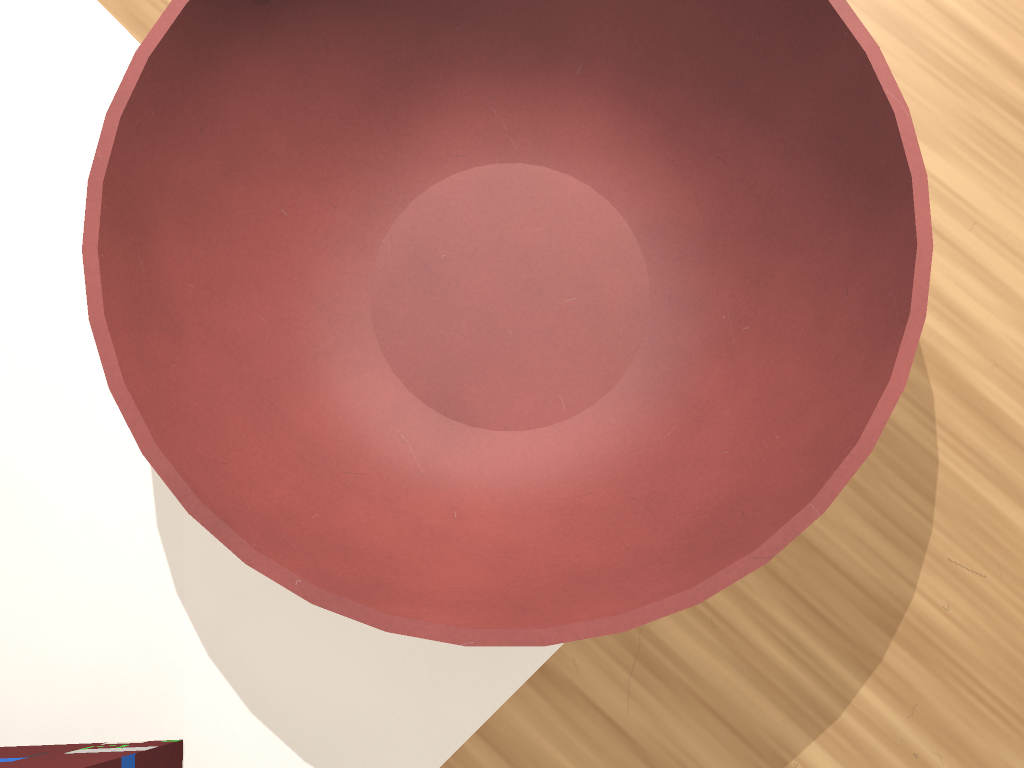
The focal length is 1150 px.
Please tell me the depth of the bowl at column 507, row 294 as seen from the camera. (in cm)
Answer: 27
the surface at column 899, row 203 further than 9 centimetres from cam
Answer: Yes
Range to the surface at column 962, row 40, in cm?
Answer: 29
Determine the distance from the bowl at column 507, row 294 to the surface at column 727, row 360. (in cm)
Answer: 5
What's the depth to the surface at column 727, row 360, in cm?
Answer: 26
